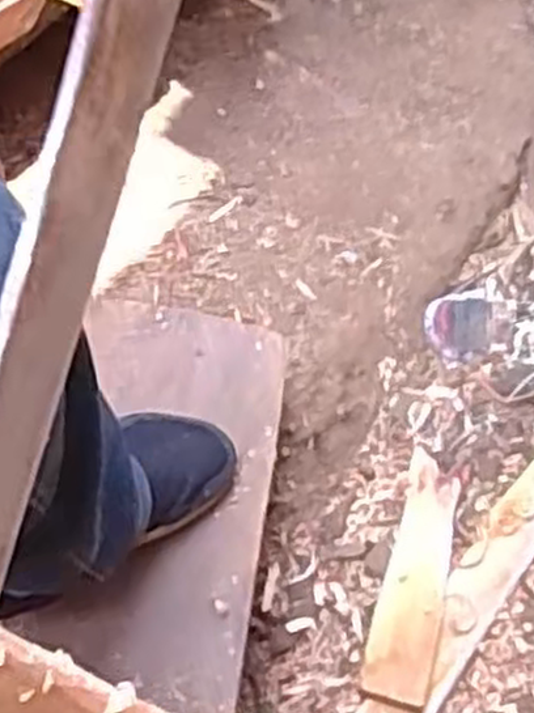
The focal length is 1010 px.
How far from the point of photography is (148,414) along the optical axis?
84.0 cm

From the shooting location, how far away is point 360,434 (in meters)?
1.07

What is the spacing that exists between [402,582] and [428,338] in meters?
0.30

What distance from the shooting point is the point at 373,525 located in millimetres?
1028

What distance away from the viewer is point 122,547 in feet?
2.38

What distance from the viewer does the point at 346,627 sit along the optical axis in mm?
967

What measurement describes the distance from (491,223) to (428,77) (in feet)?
0.81

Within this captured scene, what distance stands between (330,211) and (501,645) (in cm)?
51.9

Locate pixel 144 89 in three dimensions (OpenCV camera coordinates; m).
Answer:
(-0.033, -0.072, 0.273)

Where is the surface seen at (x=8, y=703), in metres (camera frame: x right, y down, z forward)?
(-0.076, 0.102, 0.305)

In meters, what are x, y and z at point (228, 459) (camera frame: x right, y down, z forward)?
(-0.031, 0.084, 0.835)

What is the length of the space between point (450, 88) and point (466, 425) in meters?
0.49

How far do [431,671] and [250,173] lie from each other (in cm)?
61.4

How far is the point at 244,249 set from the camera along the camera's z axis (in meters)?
1.15

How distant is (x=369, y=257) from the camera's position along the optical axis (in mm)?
1155

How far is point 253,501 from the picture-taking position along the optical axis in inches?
33.19

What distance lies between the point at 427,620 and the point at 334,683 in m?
0.10

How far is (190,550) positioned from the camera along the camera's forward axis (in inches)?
32.16
